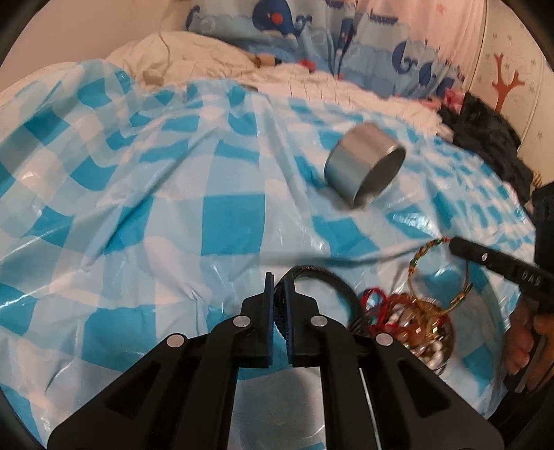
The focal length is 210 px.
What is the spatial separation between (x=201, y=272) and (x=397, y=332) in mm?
153

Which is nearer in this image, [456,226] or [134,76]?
[456,226]

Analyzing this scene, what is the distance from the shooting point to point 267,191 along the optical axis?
19.6 centimetres

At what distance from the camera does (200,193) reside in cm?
19.1

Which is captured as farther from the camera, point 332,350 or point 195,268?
point 195,268

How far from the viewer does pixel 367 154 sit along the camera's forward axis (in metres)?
0.192

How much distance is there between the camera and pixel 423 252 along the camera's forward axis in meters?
0.202

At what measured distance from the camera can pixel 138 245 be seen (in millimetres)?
152

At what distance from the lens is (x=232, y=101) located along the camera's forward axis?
1.185 feet

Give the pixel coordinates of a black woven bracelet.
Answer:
[332, 280]

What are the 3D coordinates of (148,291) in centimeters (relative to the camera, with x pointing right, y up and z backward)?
(-9.5, -4.9, -13.4)

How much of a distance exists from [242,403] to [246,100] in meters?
0.407

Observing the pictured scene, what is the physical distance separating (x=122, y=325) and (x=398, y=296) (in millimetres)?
221

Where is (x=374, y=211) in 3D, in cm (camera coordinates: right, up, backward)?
(12.3, 1.8, -24.4)

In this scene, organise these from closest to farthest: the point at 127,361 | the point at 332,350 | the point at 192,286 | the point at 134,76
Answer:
the point at 332,350 → the point at 127,361 → the point at 192,286 → the point at 134,76

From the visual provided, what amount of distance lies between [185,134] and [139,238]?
165 mm

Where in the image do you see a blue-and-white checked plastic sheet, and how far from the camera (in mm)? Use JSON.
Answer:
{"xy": [207, 193], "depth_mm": 192}

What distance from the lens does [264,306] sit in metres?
0.091

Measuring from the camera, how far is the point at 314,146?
1.102 feet
